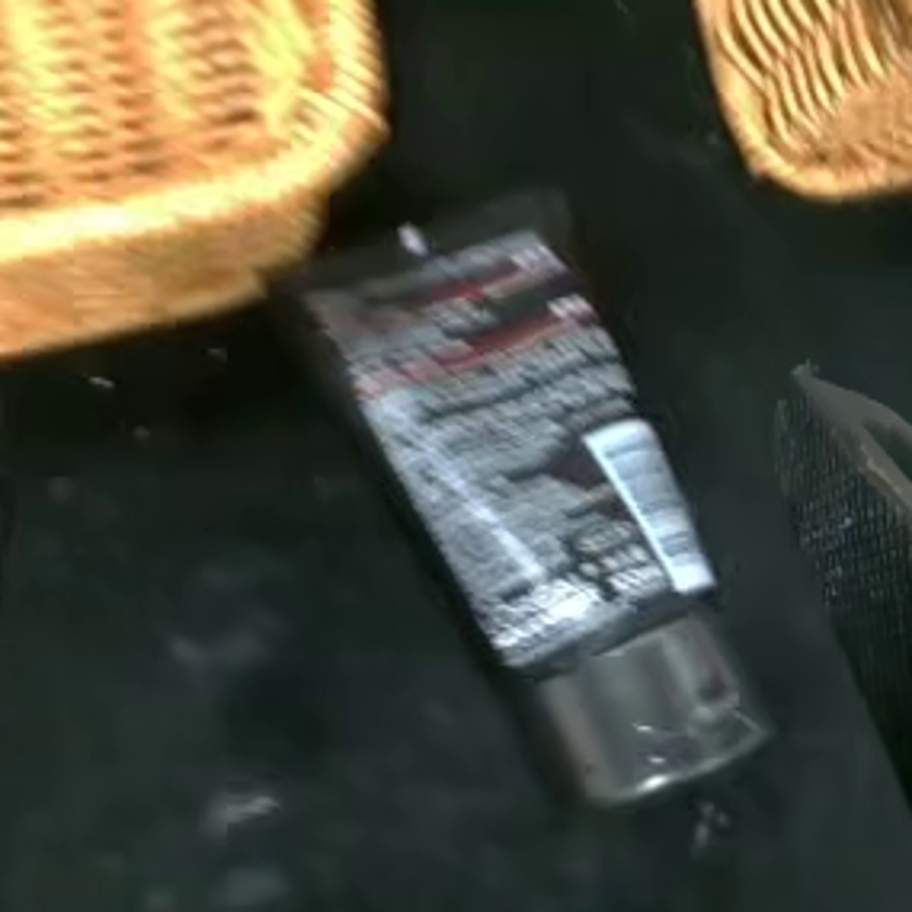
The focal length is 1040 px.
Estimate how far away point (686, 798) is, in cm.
23.4
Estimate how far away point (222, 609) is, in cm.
22.6
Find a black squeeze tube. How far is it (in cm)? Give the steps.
Location: (446, 318)
Edge pixels: (412, 228), (642, 795)
Span in the image = √((642 - 412)² + (795 - 228)²) = 612 px
Real span ≈ 13.0 cm
Distance = focal length · real span / span in the image = 1040 · 13.0 / 612 = 22.1 cm
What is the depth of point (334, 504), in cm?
23.2
